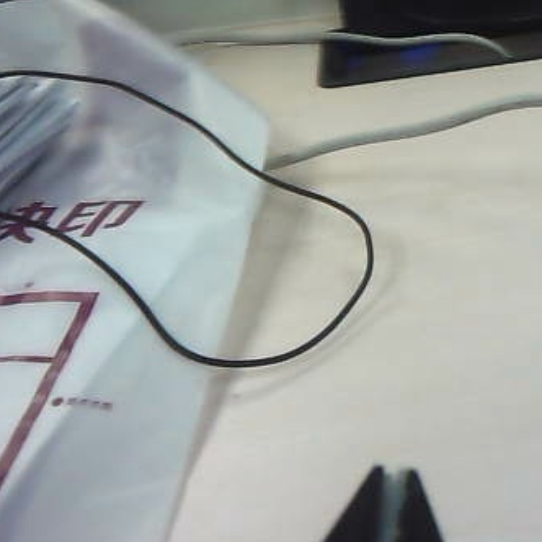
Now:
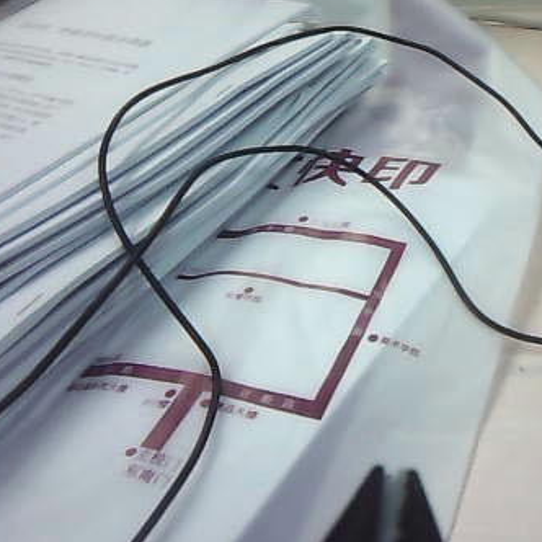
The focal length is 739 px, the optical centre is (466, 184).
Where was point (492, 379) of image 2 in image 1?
[201, 414]
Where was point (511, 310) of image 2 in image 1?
[221, 339]
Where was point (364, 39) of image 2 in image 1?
[43, 82]
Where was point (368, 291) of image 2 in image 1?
[52, 352]
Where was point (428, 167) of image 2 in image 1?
[128, 206]
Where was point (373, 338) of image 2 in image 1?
[57, 402]
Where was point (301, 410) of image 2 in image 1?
out of view
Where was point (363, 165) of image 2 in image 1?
[54, 217]
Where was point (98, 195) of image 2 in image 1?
out of view
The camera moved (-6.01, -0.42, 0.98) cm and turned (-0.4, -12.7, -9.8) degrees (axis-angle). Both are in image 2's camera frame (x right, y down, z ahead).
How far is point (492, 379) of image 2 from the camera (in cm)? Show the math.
In image 1: (201, 414)
Lens distortion: small
With the camera's turn undone = (201, 414) rotated by (0.4, 12.7, 9.8) degrees = (342, 363)
Shift in x = 342 - 492 = -150 px
Pixels from centre = 342 - 466 = -124 px
Depth = (focal length × move right - pixels from centre × move ahead) / shift = (739 × (-6.01) - (-124) × 0.98) / (-150) = (-4441.39 - (-121.52)) / (-150) = -4319.87 / (-150) = 28.8 cm
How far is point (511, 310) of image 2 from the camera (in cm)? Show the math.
In image 1: (221, 339)
Lens distortion: small
With the camera's turn undone = (221, 339) rotated by (0.4, 12.7, 9.8) degrees = (372, 298)
Shift in x = 372 - 511 = -139 px
Pixels from centre = 372 - 466 = -94 px
Depth = (focal length × move right - pixels from centre × move ahead) / shift = (739 × (-6.01) - (-94) × 0.98) / (-139) = (-4441.39 - (-92.12)) / (-139) = -4349.27 / (-139) = 31.3 cm
